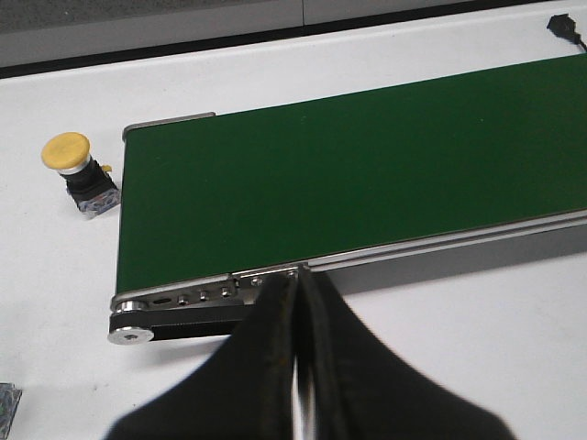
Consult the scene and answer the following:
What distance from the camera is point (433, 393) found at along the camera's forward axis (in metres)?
0.06

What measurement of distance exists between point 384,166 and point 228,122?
0.446 ft

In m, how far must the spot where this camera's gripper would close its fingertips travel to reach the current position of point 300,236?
0.20

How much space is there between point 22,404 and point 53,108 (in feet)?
1.03

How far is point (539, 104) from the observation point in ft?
1.23

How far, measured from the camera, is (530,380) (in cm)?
31.8

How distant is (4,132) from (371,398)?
545 millimetres

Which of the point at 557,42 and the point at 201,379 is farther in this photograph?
the point at 557,42

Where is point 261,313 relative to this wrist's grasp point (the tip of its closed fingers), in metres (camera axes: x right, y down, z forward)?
(-0.006, -0.011, -0.026)

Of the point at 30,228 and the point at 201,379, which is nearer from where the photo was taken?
the point at 201,379

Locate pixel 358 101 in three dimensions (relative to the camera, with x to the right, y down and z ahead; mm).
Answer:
(55, -86, 388)

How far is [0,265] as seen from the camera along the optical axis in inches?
15.57

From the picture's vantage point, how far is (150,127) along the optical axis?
383 millimetres

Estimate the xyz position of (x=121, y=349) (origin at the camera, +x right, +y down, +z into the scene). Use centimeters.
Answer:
(-13.2, 11.3, 34.8)

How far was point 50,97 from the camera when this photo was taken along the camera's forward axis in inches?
20.35

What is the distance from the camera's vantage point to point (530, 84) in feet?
1.27

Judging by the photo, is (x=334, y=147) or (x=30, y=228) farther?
(x=30, y=228)

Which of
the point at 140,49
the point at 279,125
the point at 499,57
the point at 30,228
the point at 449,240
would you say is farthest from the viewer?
the point at 140,49

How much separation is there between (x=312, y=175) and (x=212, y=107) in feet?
0.64

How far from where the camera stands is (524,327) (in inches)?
13.37

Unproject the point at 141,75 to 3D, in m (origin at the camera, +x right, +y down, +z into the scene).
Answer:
(-0.177, -0.146, 0.528)

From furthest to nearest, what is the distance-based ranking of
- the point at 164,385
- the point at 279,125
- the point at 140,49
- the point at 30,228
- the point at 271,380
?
the point at 140,49
the point at 30,228
the point at 279,125
the point at 164,385
the point at 271,380

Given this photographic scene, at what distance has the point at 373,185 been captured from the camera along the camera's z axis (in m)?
0.34

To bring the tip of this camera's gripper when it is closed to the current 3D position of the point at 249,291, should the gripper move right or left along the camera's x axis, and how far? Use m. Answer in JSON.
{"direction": "left", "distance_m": 0.030}

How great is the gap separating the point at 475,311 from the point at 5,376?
1.175 feet

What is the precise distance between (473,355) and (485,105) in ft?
0.65

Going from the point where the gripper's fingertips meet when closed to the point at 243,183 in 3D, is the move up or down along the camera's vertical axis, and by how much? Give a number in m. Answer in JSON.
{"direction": "up", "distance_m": 0.047}
